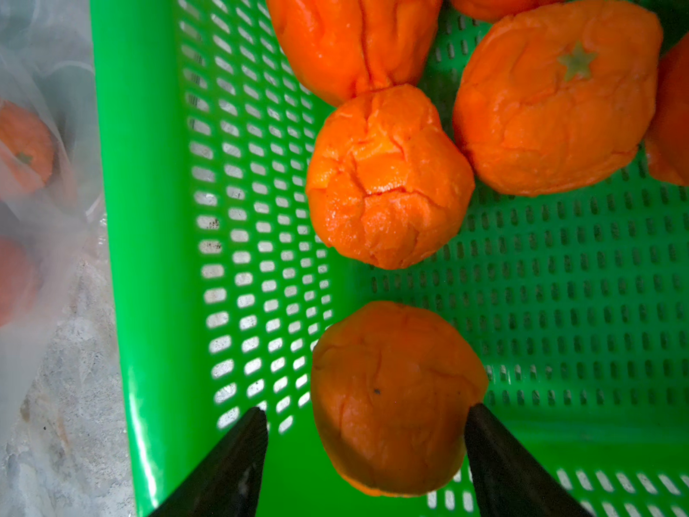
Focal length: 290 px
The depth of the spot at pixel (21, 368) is 24.2 centimeters.
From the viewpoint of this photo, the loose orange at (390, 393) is 9.1 centimeters away.
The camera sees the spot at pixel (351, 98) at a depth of 10.9 centimeters.
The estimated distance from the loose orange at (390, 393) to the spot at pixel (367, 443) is 1.5 centimeters.
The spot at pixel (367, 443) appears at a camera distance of 8.9 centimeters.
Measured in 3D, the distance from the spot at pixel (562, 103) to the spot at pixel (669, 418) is 13.2 centimeters.
